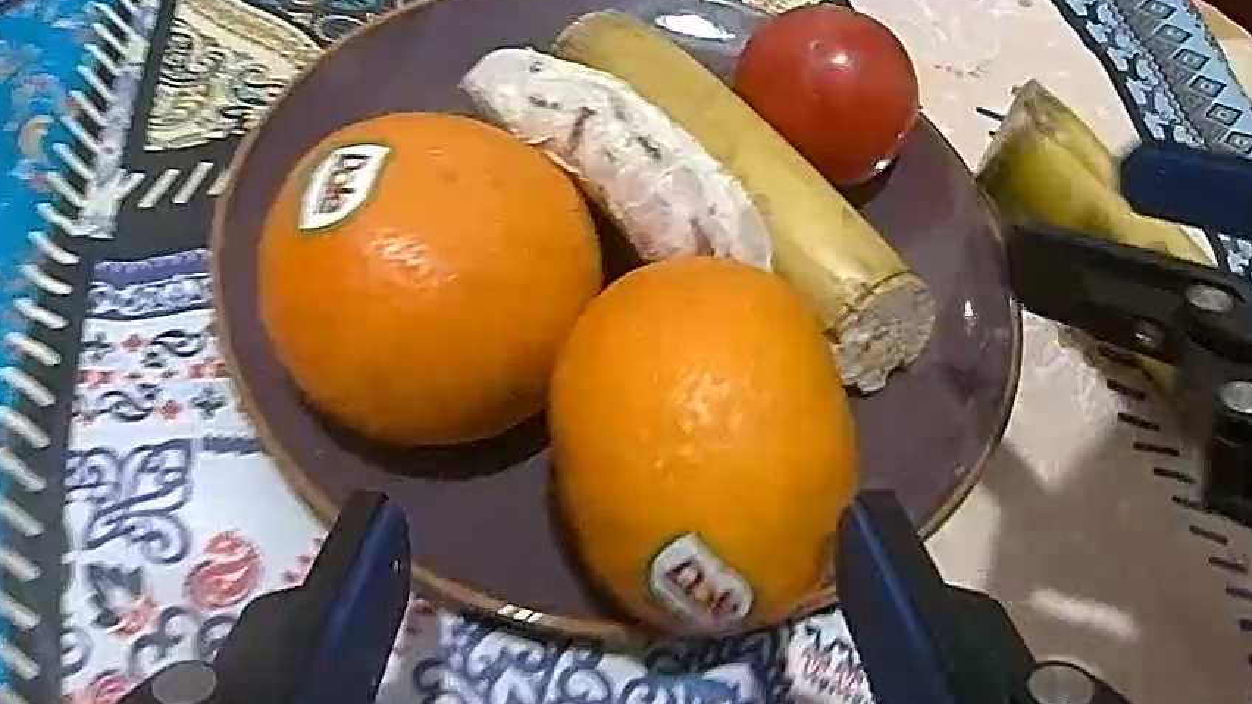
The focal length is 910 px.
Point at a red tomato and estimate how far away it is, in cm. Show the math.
Location: (832, 77)
Endpoints: (769, 20), (901, 145)
Size in pixels = √((901 - 769)² + (145 - 20)²) = 182 px
Real size ≈ 4.7 cm
Distance from the camera = focal length · real size / size in pixels = 910 · 4.7 / 182 = 23.5 cm
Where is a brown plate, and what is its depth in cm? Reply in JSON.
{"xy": [490, 548], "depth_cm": 16.2}
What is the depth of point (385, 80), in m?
0.233
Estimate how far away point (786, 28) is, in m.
0.221
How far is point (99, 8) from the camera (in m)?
0.235
